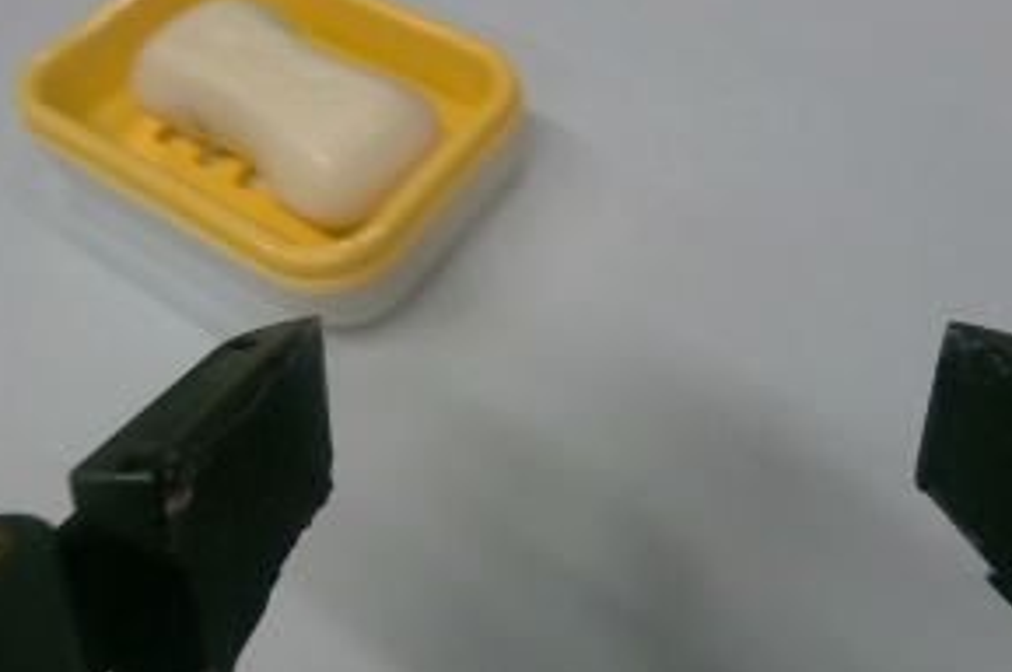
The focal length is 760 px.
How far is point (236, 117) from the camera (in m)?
0.204
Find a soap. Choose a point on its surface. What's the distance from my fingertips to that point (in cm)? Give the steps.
Where the fingertips would meet: at (608, 372), depth ≈ 11.2 cm
Soap: at (281, 82), depth ≈ 20.4 cm
Ahead = object depth - fingertip depth = 20.4 - 11.2 = 9.2 cm
Right of the fingertips ≈ -8.1 cm
Down from the fingertips ≈ -7.3 cm
Total distance = √(ahead² + right² + down²) = √(9.2² + (-8.1)² + (-7.3)²) = 14.3 cm
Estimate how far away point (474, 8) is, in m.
0.286
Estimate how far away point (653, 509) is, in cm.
18.9
